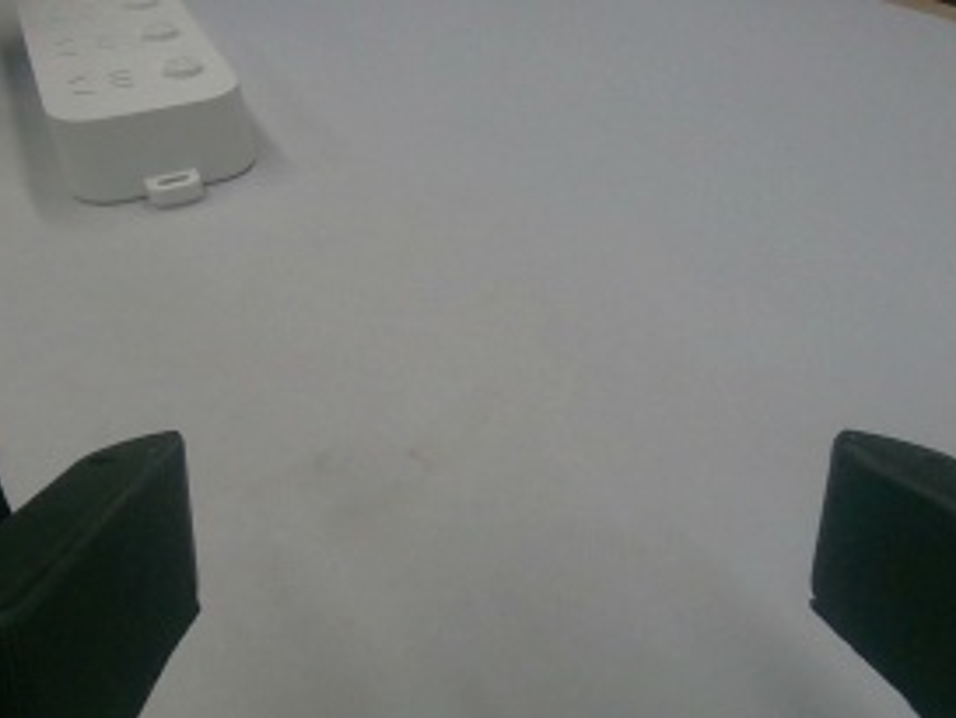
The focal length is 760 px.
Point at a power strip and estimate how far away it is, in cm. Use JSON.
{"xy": [138, 82], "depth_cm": 27.5}
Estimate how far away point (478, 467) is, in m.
0.185
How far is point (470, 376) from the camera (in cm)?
20.9
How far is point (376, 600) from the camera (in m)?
0.159
